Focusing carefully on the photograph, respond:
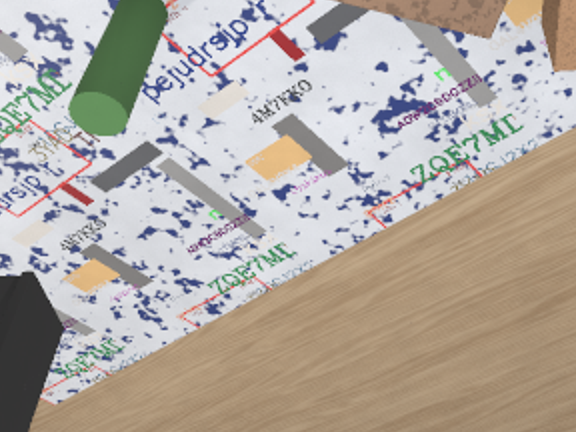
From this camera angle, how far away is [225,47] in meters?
0.403

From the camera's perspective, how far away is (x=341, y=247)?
50.9cm

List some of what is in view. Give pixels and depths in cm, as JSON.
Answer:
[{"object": "cylinder", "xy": [119, 65], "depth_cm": 34.3}]

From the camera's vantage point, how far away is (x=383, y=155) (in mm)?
446

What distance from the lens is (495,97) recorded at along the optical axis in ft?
1.336

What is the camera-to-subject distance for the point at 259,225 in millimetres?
500

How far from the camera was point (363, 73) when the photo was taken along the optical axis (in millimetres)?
405
